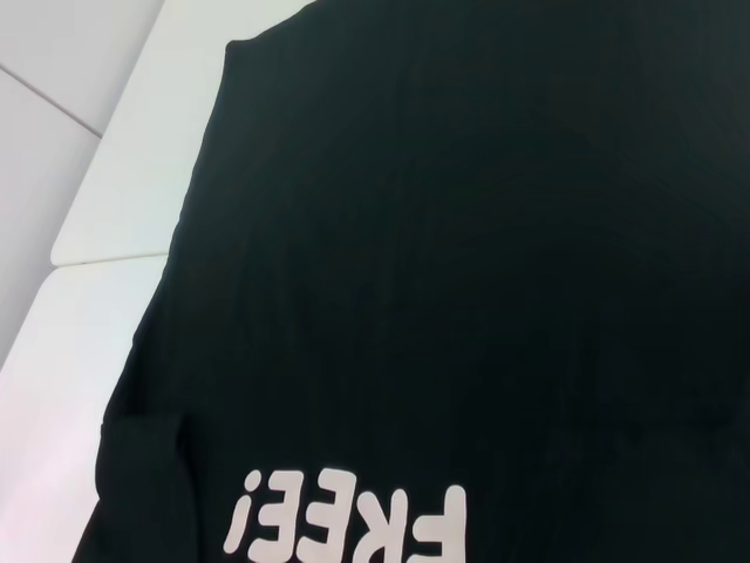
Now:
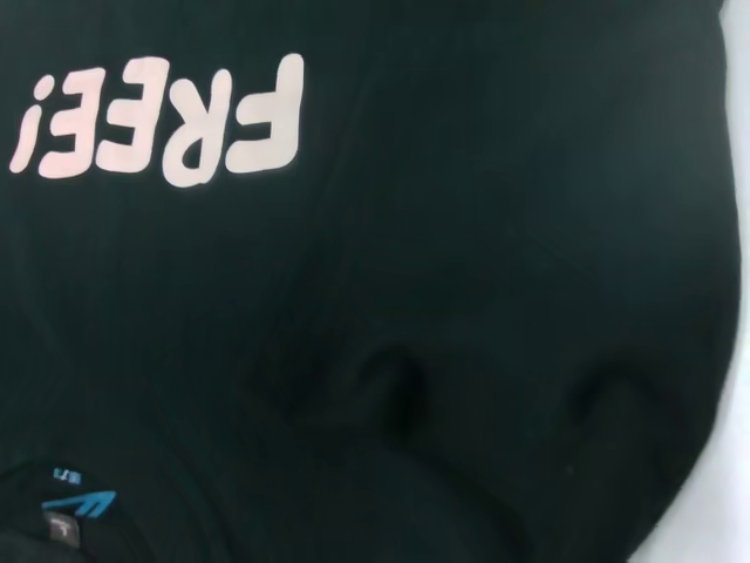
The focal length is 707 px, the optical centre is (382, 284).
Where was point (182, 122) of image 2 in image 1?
[367, 530]
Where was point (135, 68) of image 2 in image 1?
[328, 476]
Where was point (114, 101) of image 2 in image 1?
[311, 502]
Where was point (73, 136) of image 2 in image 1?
[277, 528]
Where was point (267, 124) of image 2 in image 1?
[439, 544]
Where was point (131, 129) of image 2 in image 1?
[326, 530]
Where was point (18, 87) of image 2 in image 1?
[231, 476]
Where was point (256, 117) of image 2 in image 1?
[429, 536]
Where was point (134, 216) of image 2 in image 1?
out of view
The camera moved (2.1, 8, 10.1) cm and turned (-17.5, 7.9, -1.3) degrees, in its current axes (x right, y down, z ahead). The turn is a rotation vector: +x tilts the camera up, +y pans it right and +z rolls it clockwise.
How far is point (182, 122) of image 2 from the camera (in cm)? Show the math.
Same point in image 1: (367, 530)
Lens distortion: small
Corrected for the turn = (367, 530) rotated by (17.5, -7.9, 1.3) degrees = (268, 305)
Shift in y = 305 - 122 = 183 px
Pixels from centre = 305 - 284 = 21 px
Depth = (focal length × move down - pixels from centre × move ahead) / shift = (707 × 8 - 21 × 10.1) / 183 = (5656 - 212.1) / 183 = 5443.9 / 183 = 29.7 cm
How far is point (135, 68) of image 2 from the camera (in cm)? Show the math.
Same point in image 1: (328, 476)
Lens distortion: small
Corrected for the turn = (328, 476) rotated by (17.5, -7.9, 1.3) degrees = (229, 254)
Shift in y = 254 - 68 = 186 px
Pixels from centre = 254 - 284 = -30 px
Depth = (focal length × move down - pixels from centre × move ahead) / shift = (707 × 8 - (-30) × 10.1) / 186 = (5656 - (-303)) / 186 = 5959 / 186 = 32.0 cm
